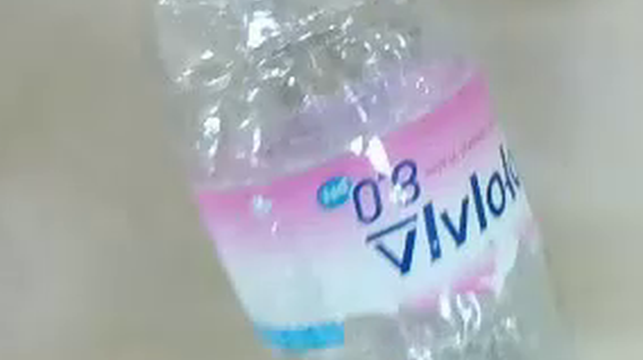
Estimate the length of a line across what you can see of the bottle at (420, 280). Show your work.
Actual span ~ 5.1 cm
Endpoints: (266, 342), (538, 233)
Span in pixels = sqrt((538 - 266)**2 + (342 - 233)**2) = 293 px
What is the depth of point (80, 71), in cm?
16.8
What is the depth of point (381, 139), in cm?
12.4
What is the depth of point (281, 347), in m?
0.142
